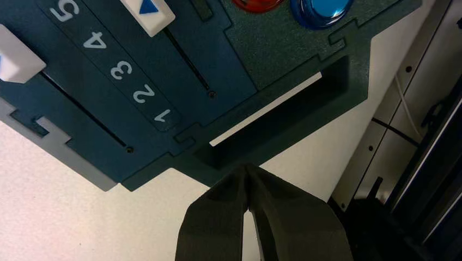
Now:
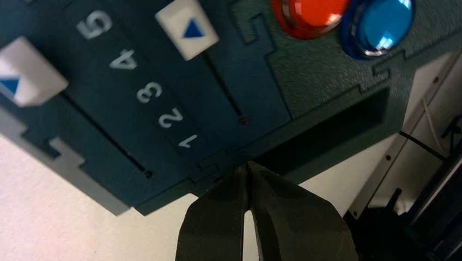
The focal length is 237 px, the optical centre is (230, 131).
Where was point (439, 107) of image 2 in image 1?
[415, 97]
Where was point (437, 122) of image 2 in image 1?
[415, 111]
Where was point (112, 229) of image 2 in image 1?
[92, 220]
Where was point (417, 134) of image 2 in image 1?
[395, 124]
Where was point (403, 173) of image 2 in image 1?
[386, 163]
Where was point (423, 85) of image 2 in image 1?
[385, 72]
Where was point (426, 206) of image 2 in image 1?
[403, 193]
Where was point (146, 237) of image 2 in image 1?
[127, 228]
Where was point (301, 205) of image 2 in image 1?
on the gripper
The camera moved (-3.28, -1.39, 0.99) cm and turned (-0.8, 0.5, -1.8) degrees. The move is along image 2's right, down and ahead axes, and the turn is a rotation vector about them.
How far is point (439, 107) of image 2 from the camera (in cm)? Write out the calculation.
In image 1: (415, 97)
Lens distortion: small
Corrected for the turn = (415, 97) rotated by (0.8, -0.5, 1.8) degrees = (413, 100)
Parallax in x = 413 - 439 = -26 px
Pixels from centre = 413 - 230 = 183 px
Depth = (focal length * move right - pixels from centre * move ahead) / parallax = (237 * (-3.28) - 183 * 0.99) / (-26) = (-777.36 - 181.17) / (-26) = -958.53 / (-26) = 36.9 cm
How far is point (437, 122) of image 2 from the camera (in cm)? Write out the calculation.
In image 1: (415, 111)
Lens distortion: small
Corrected for the turn = (415, 111) rotated by (0.8, -0.5, 1.8) degrees = (412, 114)
Parallax in x = 412 - 437 = -25 px
Pixels from centre = 412 - 230 = 182 px
Depth = (focal length * move right - pixels from centre * move ahead) / parallax = (237 * (-3.28) - 182 * 0.99) / (-25) = (-777.36 - 180.18) / (-25) = -957.54 / (-25) = 38.3 cm
